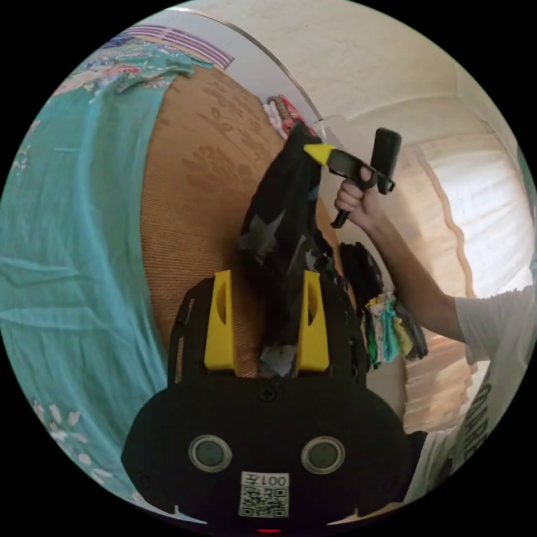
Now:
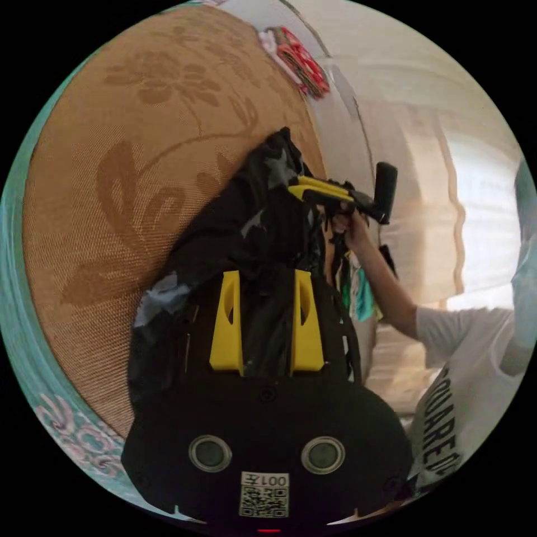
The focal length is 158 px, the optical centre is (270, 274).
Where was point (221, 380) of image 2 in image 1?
on the gripper
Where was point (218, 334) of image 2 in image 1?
moved
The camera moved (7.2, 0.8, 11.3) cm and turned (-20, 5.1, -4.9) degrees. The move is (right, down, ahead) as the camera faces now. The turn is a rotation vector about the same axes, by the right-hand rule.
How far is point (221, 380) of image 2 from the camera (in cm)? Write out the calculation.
Match in image 1: it moves with the camera, so can't triangulate
Depth: about 5.0 cm
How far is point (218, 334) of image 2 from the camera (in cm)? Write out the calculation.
Match in image 1: it moved, so can't triangulate
Depth: about 7.4 cm
